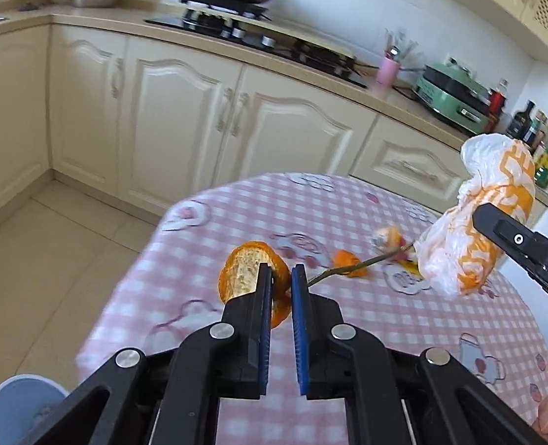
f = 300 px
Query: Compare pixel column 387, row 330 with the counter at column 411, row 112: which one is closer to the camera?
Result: pixel column 387, row 330
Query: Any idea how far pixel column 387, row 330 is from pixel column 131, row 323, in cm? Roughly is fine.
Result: 23 cm
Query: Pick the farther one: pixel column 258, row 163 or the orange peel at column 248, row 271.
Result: pixel column 258, row 163
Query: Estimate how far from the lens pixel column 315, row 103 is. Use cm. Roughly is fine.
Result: 80 cm
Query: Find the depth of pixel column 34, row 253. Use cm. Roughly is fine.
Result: 88 cm
